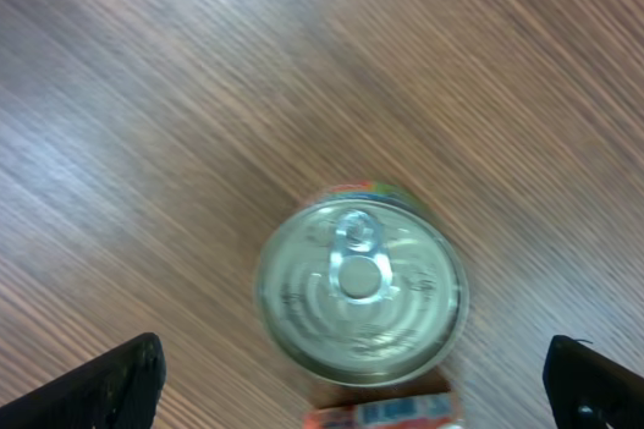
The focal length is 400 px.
### For the quickest grab of the pink-orange tissue pack, should the gripper parked at the left or right edge of the picture be used?
right

### If this image were projected onto a see-through screen, is the pink-orange tissue pack on the left or right for viewers behind the screen?
left

